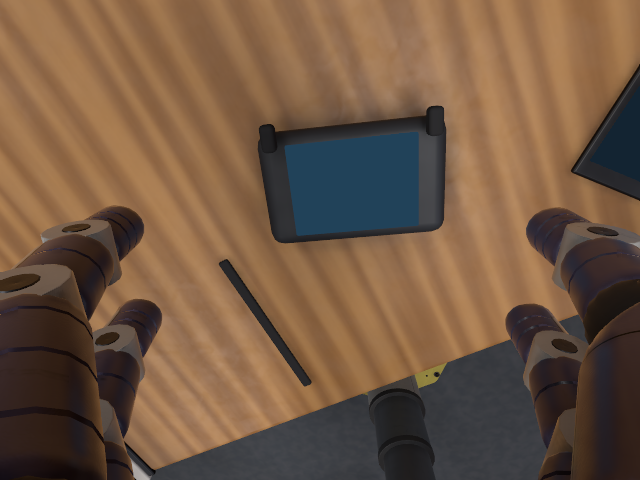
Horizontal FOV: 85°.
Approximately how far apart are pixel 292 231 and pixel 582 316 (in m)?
0.339

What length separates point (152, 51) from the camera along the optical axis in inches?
16.18

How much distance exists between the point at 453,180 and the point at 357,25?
8.65 inches

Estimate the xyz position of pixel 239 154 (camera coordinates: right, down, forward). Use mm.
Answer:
(-105, -111, 452)

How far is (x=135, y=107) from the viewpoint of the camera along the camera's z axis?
43.5 centimetres

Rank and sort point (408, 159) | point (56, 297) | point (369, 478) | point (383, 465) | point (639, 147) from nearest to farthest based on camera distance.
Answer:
point (56, 297), point (408, 159), point (639, 147), point (383, 465), point (369, 478)

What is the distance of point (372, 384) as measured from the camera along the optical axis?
1.921 feet

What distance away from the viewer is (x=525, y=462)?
1.675 meters

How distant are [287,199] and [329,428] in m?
1.551

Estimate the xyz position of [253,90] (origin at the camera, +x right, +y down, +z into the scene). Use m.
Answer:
(-0.081, -0.182, 0.422)

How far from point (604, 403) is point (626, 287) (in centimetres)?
5.2

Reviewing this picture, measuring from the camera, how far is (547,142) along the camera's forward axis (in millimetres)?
431

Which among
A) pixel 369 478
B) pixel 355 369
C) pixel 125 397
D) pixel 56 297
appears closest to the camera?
pixel 56 297

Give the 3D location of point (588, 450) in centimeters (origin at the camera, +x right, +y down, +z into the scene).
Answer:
(4.8, 3.8, 6.2)

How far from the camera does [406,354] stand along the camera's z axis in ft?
1.835

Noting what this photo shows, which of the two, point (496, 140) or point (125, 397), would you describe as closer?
point (125, 397)

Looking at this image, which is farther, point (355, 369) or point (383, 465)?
point (383, 465)

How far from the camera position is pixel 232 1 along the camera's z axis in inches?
15.31

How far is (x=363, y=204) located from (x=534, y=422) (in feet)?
5.662

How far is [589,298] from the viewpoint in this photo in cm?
11.5

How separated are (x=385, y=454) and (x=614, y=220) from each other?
79.4 centimetres

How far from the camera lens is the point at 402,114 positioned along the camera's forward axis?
0.426m

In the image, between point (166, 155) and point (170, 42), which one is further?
point (166, 155)
